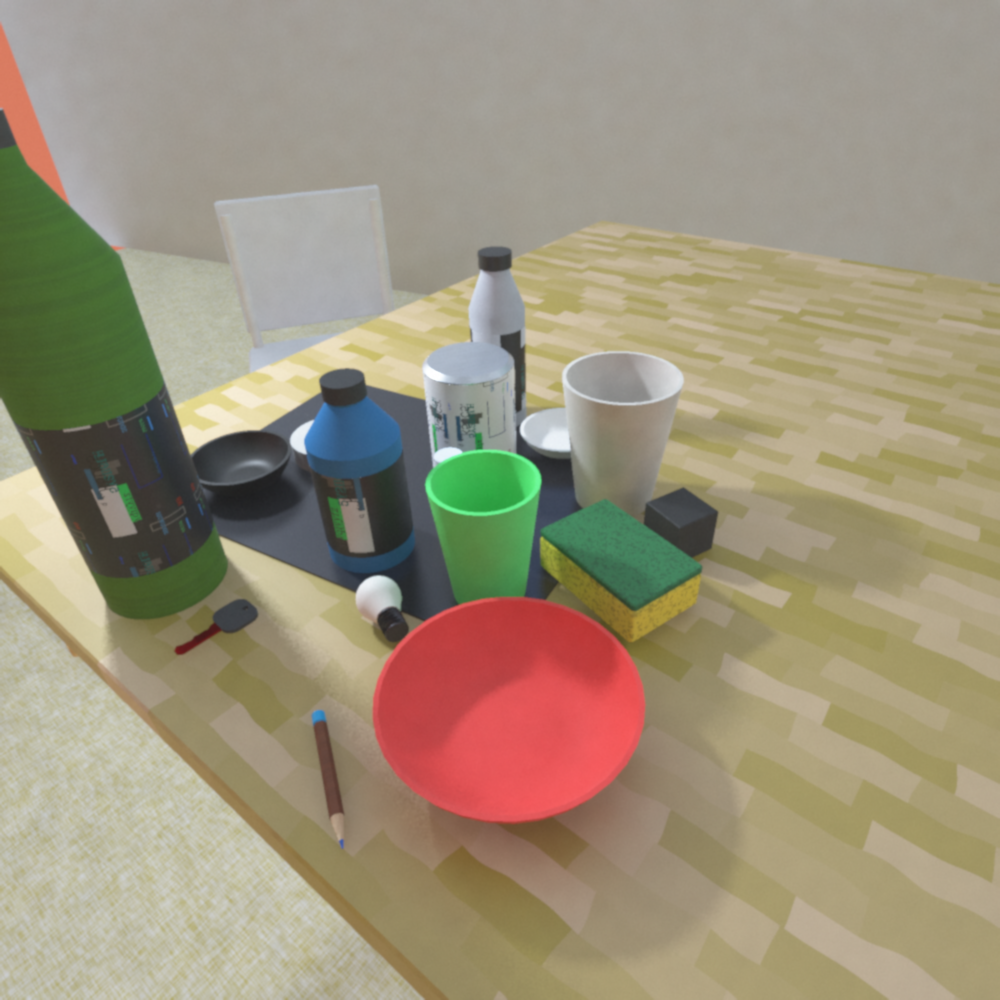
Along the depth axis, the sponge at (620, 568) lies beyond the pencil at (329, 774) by 0.082 m.
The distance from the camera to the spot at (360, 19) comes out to 2.984 m.
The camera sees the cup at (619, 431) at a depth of 0.502 m.
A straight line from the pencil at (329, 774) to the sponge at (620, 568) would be 0.219 m long.
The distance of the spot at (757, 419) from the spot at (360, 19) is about 3.154 m.
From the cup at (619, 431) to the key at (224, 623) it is 0.309 m.
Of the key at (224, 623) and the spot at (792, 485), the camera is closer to the key at (224, 623).
